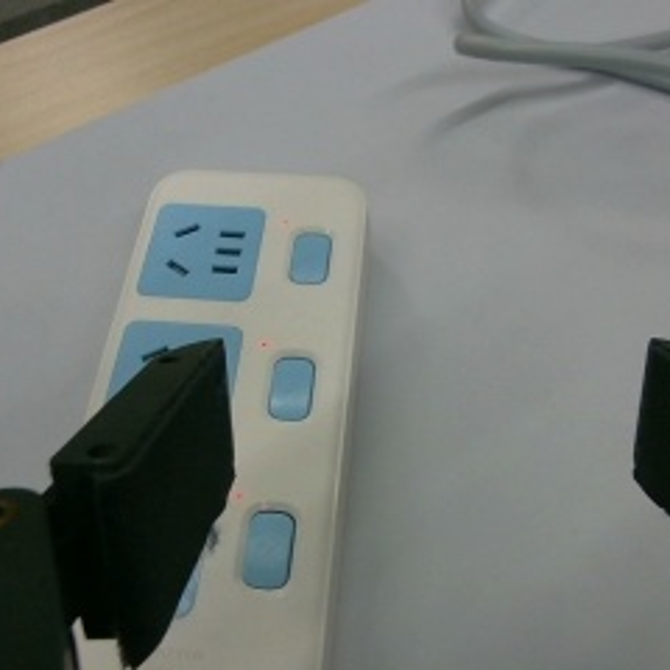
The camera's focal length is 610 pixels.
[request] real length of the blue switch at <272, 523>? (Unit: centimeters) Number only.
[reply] 1.8
